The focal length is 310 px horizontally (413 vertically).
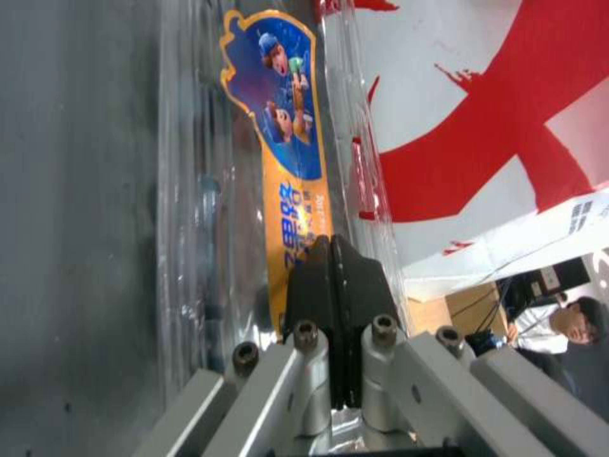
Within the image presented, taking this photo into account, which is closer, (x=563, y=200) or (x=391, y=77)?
(x=563, y=200)

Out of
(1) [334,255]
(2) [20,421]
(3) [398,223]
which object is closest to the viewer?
(2) [20,421]

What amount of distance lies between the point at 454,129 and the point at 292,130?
0.142 metres

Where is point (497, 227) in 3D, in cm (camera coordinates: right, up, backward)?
(13.7, 0.5, -21.6)

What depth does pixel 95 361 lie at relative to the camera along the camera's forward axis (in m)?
0.095

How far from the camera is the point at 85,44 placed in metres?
0.116

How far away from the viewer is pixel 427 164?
0.799 ft

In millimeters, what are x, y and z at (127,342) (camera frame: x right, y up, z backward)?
(-58, -26, -103)

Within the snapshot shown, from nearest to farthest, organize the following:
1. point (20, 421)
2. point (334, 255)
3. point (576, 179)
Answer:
point (20, 421) → point (334, 255) → point (576, 179)

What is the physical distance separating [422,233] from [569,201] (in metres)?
0.091

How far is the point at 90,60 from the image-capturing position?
0.380 ft

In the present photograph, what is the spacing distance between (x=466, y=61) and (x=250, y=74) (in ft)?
0.557

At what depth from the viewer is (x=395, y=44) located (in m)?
0.264

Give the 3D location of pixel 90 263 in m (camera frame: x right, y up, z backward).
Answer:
(-0.068, -0.006, -0.100)

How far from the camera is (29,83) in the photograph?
0.098 m

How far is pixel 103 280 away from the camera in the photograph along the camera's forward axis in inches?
3.99

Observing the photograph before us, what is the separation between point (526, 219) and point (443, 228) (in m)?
0.052

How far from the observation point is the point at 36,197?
0.302ft

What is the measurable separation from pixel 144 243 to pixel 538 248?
29.7cm

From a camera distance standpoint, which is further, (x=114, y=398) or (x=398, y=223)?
(x=398, y=223)

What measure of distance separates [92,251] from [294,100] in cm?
10.9

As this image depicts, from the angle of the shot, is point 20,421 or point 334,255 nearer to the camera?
point 20,421

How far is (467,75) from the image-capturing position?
0.228m
